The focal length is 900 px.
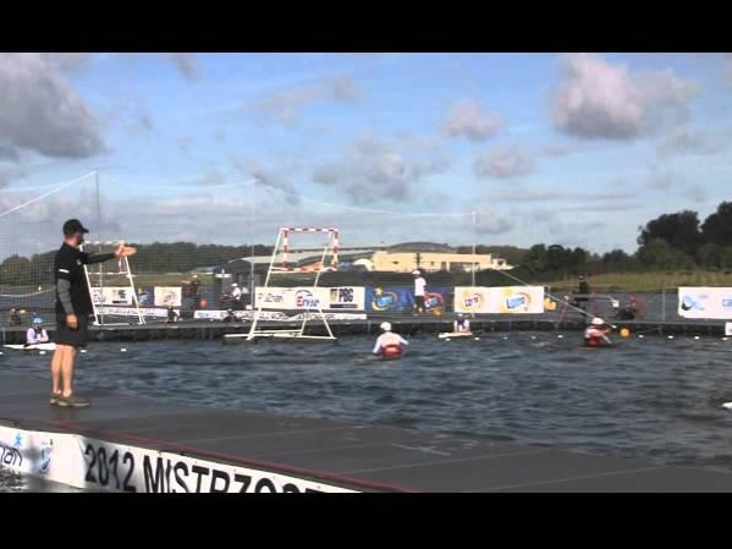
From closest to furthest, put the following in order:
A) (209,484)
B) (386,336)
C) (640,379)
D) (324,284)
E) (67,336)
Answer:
(209,484) < (67,336) < (640,379) < (386,336) < (324,284)

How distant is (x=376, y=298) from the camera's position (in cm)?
4681

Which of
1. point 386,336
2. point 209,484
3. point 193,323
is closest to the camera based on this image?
point 209,484

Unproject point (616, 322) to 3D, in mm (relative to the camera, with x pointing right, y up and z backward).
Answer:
(11478, -2184, -41295)

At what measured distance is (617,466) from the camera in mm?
7566

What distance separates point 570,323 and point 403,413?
2696 cm

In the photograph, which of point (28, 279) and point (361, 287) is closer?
point (28, 279)

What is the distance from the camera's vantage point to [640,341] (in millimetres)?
36081

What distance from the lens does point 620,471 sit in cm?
734

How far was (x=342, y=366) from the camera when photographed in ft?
86.4

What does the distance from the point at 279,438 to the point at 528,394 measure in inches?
471

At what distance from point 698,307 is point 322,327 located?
17673 mm

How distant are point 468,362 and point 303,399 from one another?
972 centimetres

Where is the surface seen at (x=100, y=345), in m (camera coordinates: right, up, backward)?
(-9.91, -2.65, -33.83)

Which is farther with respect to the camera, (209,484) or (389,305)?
(389,305)

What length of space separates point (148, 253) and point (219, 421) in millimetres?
33073

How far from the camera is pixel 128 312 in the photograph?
4212 cm

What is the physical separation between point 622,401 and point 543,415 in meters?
2.85

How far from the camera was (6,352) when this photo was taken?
30.0m

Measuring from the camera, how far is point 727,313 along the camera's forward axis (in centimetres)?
4076

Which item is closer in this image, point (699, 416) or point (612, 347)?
point (699, 416)

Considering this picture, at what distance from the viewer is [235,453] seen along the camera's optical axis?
8.09m

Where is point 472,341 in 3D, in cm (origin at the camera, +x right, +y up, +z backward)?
(428, -271, -3632)
